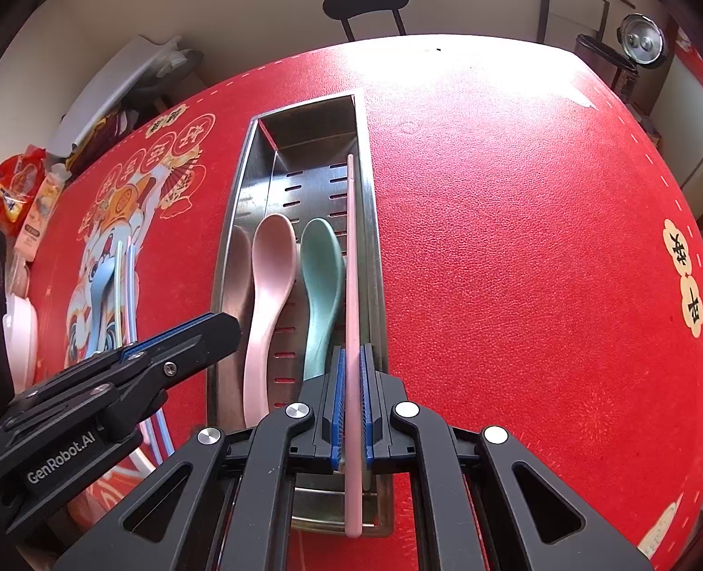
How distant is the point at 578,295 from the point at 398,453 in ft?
0.529

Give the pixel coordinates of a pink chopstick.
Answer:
(351, 258)

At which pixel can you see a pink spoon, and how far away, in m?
(269, 268), 0.174 m

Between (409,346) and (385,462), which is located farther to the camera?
(409,346)

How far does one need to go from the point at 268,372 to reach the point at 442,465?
0.442 ft

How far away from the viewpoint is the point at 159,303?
208 mm

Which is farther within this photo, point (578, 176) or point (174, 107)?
point (174, 107)

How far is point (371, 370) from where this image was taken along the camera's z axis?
0.324 feet

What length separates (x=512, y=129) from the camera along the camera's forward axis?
0.194m

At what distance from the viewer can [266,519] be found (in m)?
0.041

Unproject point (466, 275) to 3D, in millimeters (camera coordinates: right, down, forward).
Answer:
(70, -6, 163)

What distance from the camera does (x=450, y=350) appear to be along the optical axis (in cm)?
15.1

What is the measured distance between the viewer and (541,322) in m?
0.143

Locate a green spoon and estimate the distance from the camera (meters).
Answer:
(321,268), 0.165 meters

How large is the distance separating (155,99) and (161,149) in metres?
0.756

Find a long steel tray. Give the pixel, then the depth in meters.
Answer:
(370, 212), 0.142 meters

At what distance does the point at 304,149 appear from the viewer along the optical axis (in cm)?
22.6

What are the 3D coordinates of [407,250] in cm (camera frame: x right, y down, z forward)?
(3.6, -2.2, 17.6)

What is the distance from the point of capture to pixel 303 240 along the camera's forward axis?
0.169m

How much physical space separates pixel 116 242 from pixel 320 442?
36.0 cm

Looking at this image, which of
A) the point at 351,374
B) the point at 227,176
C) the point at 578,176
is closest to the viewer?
the point at 351,374
